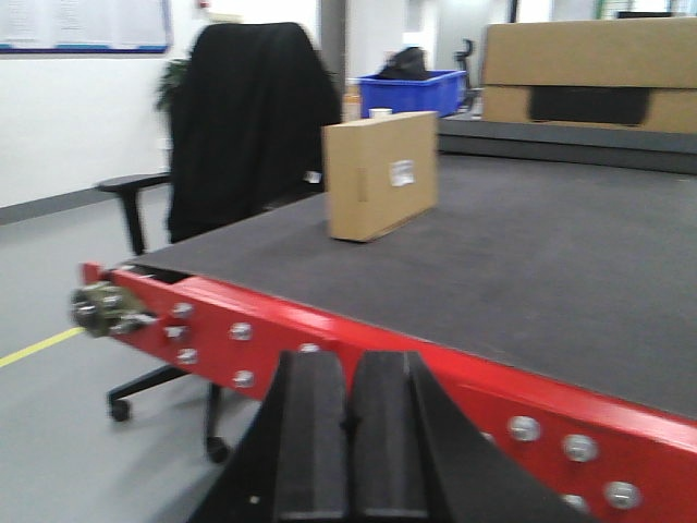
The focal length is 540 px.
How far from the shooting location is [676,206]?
88.9 centimetres

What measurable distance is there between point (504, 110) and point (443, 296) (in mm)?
979

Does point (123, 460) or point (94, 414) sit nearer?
point (123, 460)

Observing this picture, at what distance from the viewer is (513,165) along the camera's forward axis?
1199mm

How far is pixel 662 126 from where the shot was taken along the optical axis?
1224 millimetres

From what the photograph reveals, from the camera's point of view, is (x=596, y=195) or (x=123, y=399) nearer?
(x=596, y=195)

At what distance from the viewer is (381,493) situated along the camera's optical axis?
8.1 cm

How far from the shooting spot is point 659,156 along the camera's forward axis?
3.736ft

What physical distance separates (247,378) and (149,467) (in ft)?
3.971

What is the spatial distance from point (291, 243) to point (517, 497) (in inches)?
25.99

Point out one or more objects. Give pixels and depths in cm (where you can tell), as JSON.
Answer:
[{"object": "package", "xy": [382, 174], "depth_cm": 71.7}, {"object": "larger cardboard box", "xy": [587, 71], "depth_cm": 128.7}, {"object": "blue bin", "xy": [408, 86]}]

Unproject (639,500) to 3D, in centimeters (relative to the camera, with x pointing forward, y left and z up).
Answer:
(35.1, -18.7, -16.5)

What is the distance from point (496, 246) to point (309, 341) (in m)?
0.325

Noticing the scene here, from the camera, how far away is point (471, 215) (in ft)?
2.728

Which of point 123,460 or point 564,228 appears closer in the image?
point 564,228

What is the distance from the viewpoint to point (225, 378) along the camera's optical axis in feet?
1.771

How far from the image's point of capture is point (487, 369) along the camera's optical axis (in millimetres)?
422

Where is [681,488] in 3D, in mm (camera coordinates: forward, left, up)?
(337, -206, -151)
